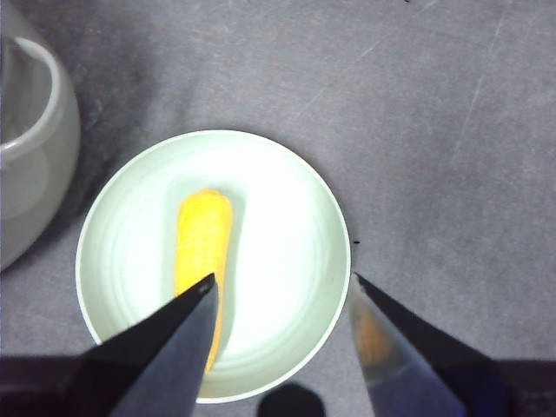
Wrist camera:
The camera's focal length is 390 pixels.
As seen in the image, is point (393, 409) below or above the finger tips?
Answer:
below
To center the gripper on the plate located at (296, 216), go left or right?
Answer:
right
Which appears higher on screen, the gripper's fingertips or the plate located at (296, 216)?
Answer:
the plate located at (296, 216)
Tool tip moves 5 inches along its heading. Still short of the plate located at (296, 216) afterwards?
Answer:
yes
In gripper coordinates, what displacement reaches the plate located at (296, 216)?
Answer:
right: 0.4 inches, down: 2.1 inches and forward: 7.3 inches
